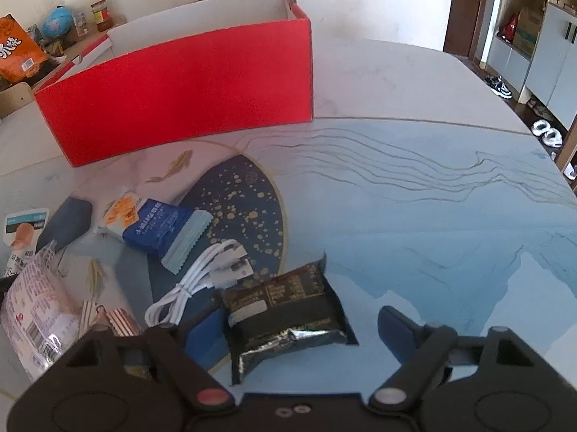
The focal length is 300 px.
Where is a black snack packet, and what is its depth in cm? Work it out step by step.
Position in the image: (294, 311)
Endpoints: (226, 338), (339, 301)
Size in pixels = √((339 - 226)² + (338 - 301)²) = 119 px
Actual size ≈ 5.4 cm
Distance = focal length · actual size / size in pixels = 300 · 5.4 / 119 = 13.6 cm
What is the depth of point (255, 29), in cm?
19.2
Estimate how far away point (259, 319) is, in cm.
12.9
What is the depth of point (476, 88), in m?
0.35
